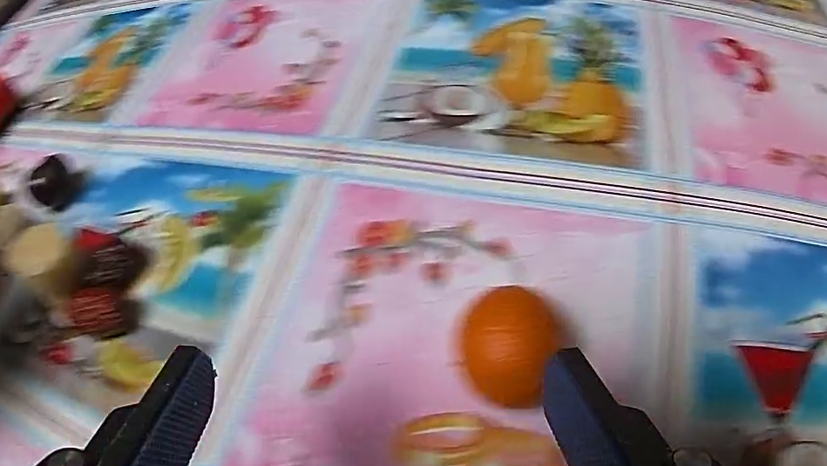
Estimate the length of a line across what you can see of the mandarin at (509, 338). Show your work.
Physical size ≈ 3.4 cm
Edges: (482, 396), (532, 290)
Size in pixels = √((532 − 482)² + (396 − 290)²) = 117 px
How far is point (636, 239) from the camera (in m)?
0.185
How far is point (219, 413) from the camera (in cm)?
17.4
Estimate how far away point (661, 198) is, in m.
0.192
